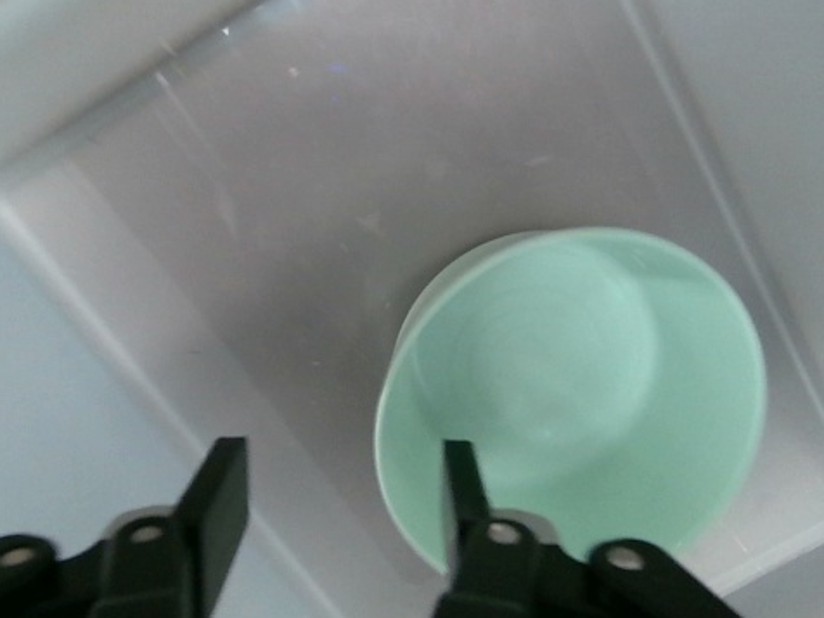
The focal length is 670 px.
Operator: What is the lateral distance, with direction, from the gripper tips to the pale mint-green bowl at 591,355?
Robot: right: 85 mm
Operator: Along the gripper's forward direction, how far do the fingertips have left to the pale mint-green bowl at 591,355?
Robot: about 80 mm
